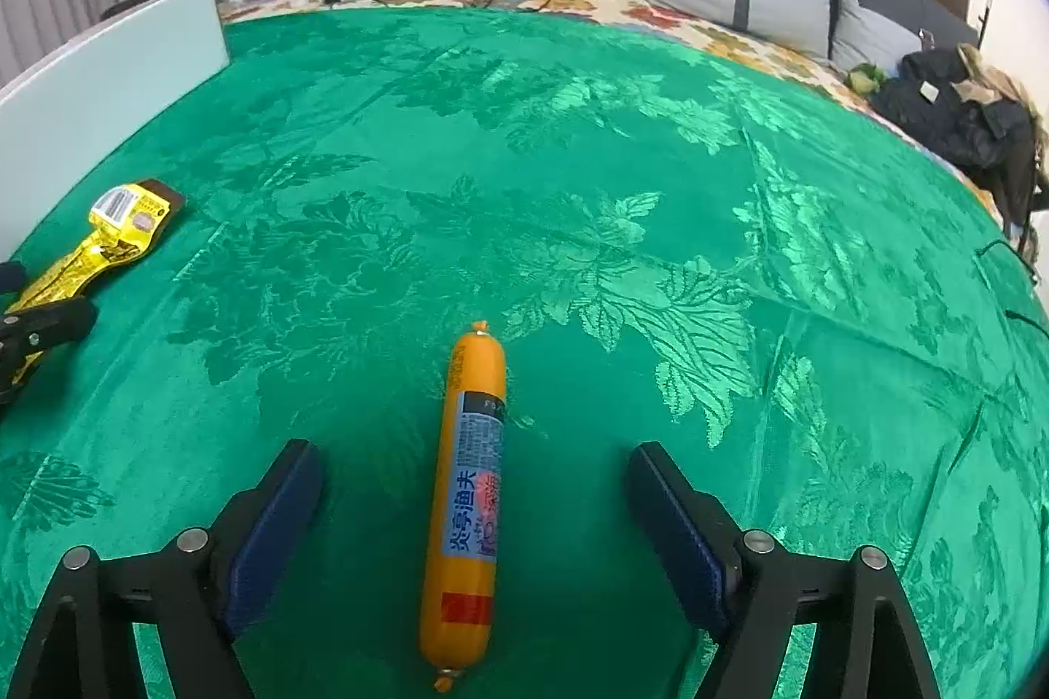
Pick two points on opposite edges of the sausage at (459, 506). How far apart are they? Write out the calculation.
Actual size ≈ 1.5 cm
Opposite edges: (432, 504), (498, 510)
Size in the image = √((498 − 432)² + (510 − 504)²) = 66 px
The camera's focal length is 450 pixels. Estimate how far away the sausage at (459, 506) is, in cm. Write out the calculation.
Distance = focal length × actual size ÷ size in the image = 450 × 1.5 ÷ 66 = 10.2 cm
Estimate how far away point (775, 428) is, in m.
0.119
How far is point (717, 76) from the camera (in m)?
0.314
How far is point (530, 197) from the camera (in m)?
0.188
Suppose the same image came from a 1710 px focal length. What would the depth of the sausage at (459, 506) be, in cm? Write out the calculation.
Distance = focal length × actual size ÷ size in the image = 1710 × 1.5 ÷ 66 = 38.9 cm
